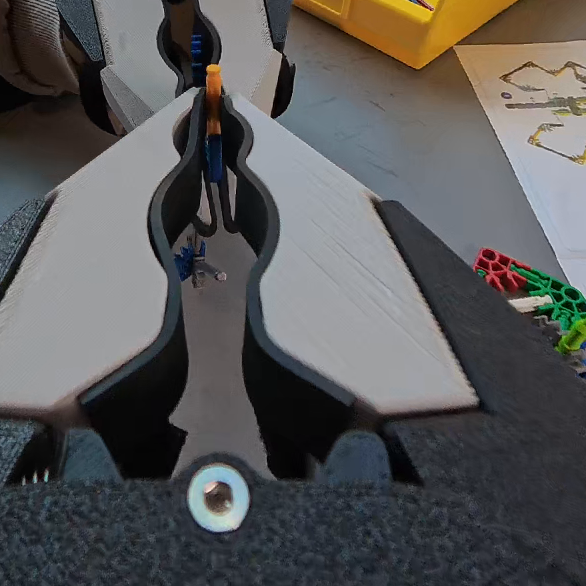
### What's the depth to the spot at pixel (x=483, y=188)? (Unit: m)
Its depth is about 0.320 m.

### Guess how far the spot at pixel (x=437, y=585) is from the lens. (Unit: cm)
Roughly 5.6 cm.

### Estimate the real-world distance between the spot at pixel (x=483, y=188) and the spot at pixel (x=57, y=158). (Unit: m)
Approximately 0.253 m.

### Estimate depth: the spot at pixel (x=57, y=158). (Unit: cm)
It's about 30.3 cm away.

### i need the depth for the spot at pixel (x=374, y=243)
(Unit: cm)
Depth: 9.1 cm.

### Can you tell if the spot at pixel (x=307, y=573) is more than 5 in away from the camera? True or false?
False

